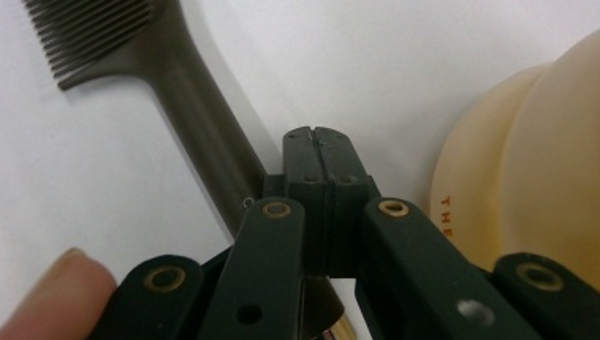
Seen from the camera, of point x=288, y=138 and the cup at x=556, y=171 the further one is point x=288, y=138.
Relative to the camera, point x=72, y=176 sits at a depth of 11.1 centimetres.
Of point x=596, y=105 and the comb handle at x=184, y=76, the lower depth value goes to point x=596, y=105.
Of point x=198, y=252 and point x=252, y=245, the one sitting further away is point x=198, y=252.
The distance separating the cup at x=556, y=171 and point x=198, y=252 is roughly 9.9 centimetres.
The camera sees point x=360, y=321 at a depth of 11.1 centimetres.
